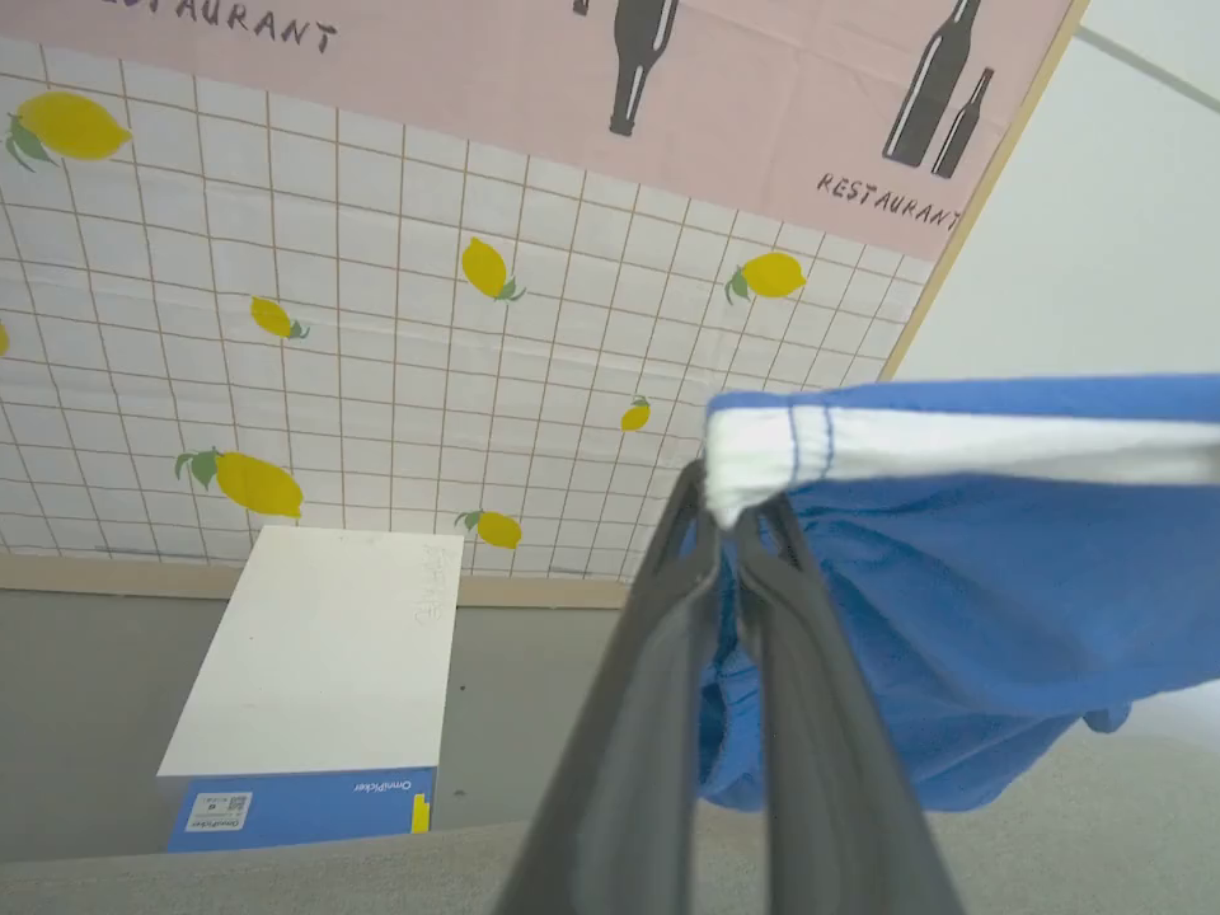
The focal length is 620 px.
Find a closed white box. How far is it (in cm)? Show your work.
Position in the image: (313, 662)
Edges: (194, 682), (445, 707)
Size in pixels = sqrt((445 - 194)**2 + (707 - 682)**2) = 252 px
Physical size ~ 22.2 cm
Distance from the camera = focal length * physical size / size in pixels = 620 * 22.2 / 252 = 54.6 cm
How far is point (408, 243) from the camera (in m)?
0.546
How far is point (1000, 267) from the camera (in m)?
0.932
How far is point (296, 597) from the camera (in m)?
0.642
